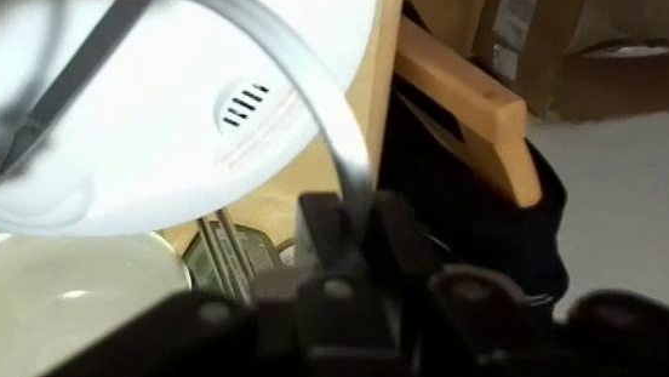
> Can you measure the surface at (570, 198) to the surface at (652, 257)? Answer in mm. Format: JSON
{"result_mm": 162}
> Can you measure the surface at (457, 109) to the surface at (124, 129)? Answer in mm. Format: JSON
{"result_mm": 428}
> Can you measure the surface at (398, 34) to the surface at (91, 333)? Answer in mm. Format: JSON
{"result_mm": 402}
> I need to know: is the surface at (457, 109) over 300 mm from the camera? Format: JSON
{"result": true}
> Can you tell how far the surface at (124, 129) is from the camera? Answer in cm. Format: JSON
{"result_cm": 43.5}
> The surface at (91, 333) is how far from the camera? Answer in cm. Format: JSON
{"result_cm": 67.8}
